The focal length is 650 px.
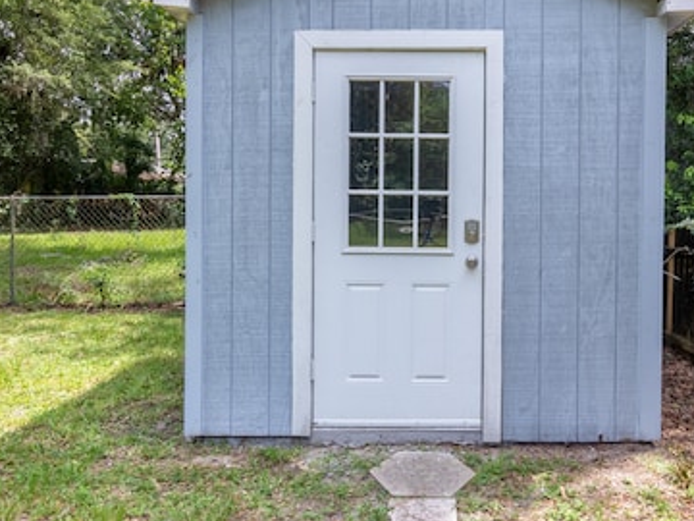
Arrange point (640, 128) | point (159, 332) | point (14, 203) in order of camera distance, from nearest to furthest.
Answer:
point (640, 128) < point (159, 332) < point (14, 203)

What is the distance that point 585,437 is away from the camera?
3303 millimetres

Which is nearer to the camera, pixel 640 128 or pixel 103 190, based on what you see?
pixel 640 128

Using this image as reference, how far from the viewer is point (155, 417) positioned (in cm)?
400

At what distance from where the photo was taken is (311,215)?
3349mm

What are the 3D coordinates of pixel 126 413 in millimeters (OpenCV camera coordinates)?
(-1270, 885, 4082)

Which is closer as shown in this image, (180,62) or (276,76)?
(276,76)

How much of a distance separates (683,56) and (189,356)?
18.4 ft

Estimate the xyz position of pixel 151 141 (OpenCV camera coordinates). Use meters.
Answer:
(-5.66, -3.53, 19.68)

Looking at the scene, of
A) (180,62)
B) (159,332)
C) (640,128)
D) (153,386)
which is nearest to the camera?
(640,128)

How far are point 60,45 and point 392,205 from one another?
53.8 feet

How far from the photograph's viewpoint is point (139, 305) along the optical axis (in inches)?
295

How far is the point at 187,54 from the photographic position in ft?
11.2

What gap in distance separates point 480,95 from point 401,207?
0.70m

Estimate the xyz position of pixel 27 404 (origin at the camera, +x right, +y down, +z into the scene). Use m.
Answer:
(-1.91, 0.86, 4.31)

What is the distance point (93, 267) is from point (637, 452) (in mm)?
6158

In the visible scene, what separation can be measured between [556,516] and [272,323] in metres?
1.64

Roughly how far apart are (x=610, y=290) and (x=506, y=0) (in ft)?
5.12

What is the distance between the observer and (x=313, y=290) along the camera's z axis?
3.41m

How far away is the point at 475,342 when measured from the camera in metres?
3.34

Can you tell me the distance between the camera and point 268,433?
352 cm

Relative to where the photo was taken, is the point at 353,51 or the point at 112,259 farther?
the point at 112,259

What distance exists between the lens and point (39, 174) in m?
18.1
